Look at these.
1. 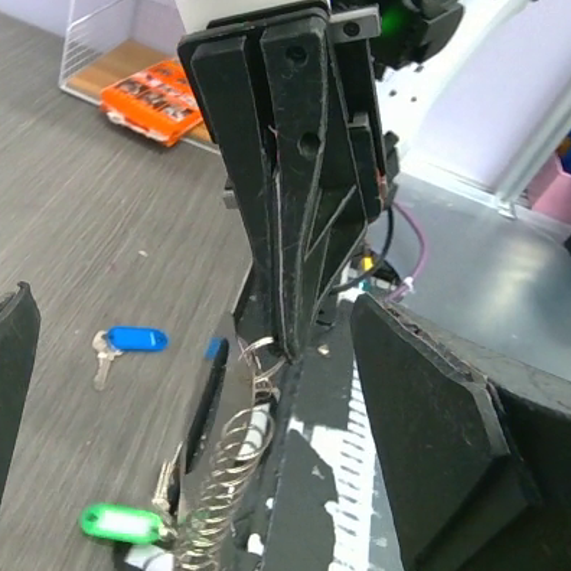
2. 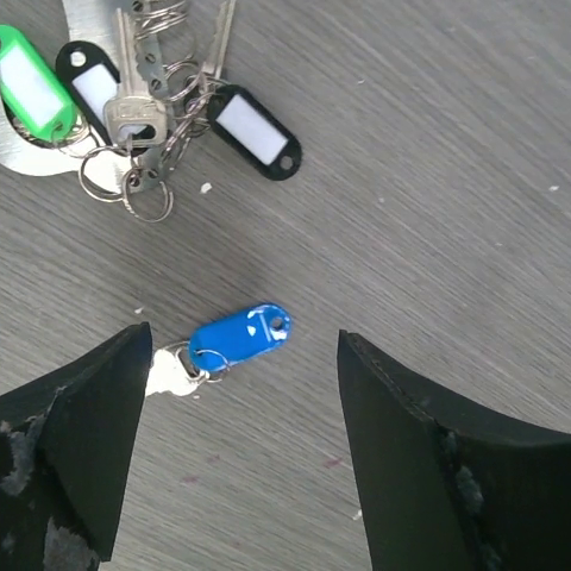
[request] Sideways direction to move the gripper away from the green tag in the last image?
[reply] right
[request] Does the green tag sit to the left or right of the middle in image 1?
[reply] left
